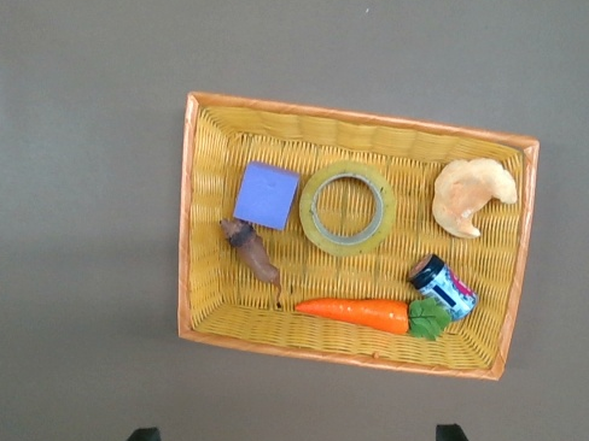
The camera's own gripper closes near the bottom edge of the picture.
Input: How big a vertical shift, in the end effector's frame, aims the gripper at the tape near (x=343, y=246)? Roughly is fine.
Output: 3 centimeters up.
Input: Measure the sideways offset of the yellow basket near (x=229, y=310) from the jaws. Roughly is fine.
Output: 11 centimeters to the left.
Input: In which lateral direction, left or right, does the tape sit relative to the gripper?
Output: Right.
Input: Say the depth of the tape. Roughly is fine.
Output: About 55 centimeters.
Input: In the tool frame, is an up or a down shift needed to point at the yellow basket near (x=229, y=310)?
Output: Down.
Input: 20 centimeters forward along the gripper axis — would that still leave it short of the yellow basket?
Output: Yes.
